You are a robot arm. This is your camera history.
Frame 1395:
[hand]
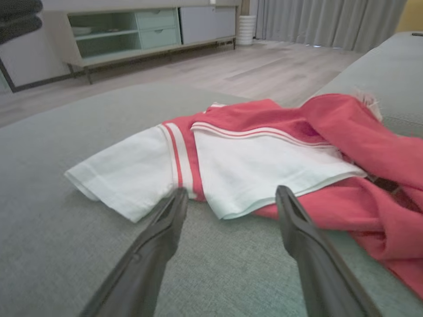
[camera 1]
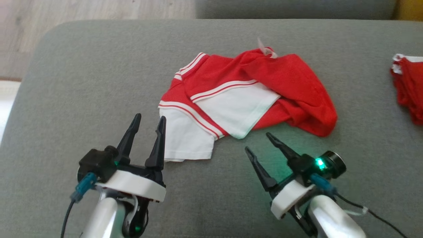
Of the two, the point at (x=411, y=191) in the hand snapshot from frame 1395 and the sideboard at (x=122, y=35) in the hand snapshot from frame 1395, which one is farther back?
The sideboard at (x=122, y=35) in the hand snapshot from frame 1395
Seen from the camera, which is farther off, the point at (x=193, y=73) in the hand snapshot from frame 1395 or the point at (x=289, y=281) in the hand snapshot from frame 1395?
The point at (x=193, y=73) in the hand snapshot from frame 1395
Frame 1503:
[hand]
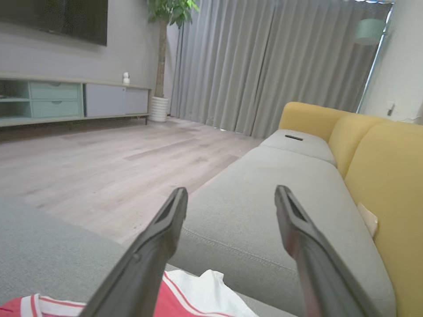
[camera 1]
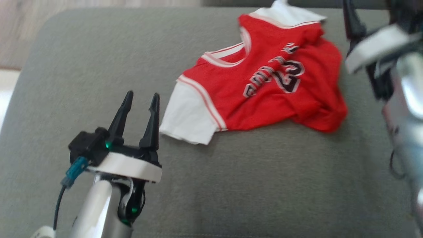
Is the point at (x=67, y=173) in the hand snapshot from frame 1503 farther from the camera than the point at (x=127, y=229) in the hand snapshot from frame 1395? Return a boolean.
True
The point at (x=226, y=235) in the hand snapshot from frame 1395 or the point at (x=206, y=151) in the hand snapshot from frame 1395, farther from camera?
The point at (x=206, y=151) in the hand snapshot from frame 1395
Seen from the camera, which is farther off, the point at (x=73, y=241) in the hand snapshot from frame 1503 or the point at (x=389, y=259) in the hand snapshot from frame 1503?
The point at (x=389, y=259) in the hand snapshot from frame 1503
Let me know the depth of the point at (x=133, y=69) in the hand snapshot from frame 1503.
310.3 cm
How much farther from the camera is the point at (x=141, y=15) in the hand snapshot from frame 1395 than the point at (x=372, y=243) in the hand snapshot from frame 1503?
137.9 cm
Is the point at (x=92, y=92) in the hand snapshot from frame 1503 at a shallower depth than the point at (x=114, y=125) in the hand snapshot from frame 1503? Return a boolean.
True
